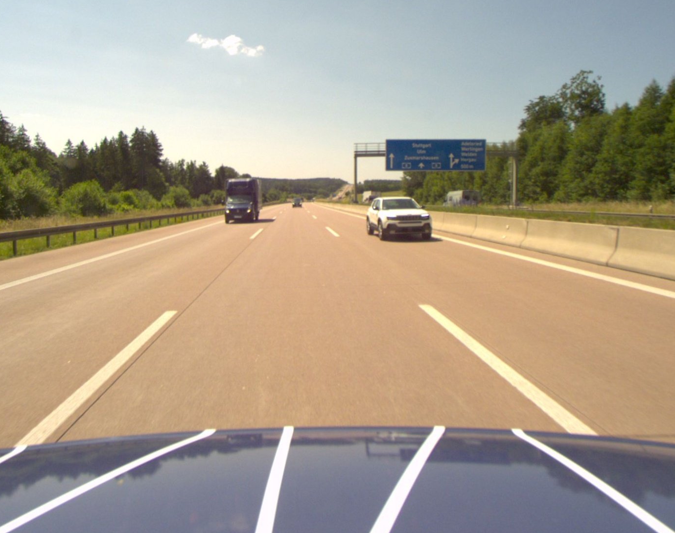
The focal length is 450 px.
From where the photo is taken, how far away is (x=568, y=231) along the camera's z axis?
1133 centimetres

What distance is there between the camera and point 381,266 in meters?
10.8

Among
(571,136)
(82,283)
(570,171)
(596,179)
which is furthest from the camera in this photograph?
(571,136)

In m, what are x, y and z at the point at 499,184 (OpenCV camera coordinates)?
(27.98, -14.89, 81.47)

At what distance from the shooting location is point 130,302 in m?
7.36

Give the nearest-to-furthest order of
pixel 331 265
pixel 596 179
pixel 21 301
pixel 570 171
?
pixel 21 301
pixel 331 265
pixel 596 179
pixel 570 171

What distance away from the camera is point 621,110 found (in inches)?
2318

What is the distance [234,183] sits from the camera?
102 feet

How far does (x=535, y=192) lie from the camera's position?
7238 cm

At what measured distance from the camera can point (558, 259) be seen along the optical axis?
11410 millimetres

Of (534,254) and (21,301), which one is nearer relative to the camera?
(21,301)

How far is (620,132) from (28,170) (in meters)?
66.9

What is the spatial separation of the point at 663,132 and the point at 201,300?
5775 centimetres

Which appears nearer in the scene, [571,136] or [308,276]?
[308,276]

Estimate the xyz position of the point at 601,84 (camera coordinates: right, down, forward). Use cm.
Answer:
(4150, -2929, 7293)

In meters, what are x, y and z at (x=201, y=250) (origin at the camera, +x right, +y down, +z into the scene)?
(-4.71, -0.57, 14.81)

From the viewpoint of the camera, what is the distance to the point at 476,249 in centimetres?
1391

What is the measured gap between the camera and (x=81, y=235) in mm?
21058

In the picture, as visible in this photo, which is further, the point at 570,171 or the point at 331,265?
the point at 570,171

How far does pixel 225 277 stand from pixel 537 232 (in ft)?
27.6

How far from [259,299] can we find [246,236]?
43.2ft

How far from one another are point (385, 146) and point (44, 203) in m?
40.2

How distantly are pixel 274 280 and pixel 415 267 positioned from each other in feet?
11.2
